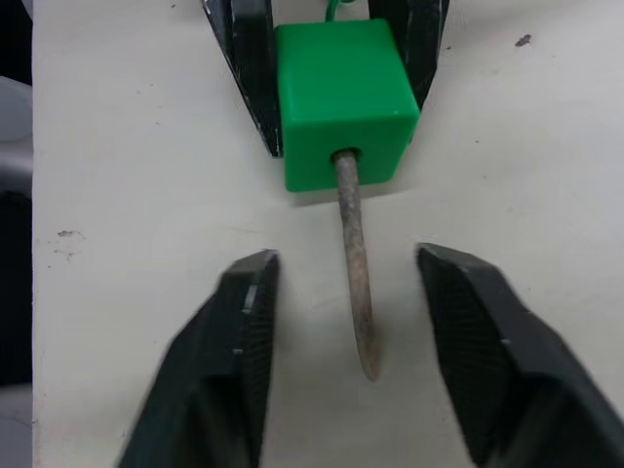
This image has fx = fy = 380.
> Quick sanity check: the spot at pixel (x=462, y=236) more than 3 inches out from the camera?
Yes.
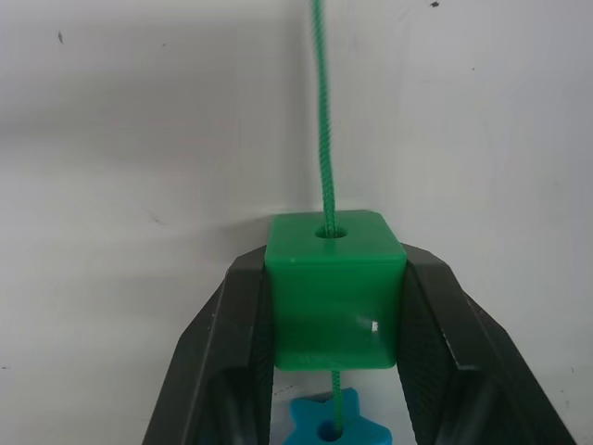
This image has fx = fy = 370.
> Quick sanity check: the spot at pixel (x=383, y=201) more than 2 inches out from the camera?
Yes.
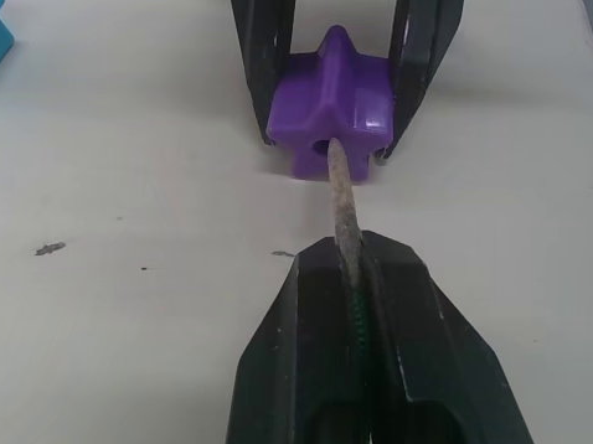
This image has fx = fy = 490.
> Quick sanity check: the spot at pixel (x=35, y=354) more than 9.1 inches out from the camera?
No.
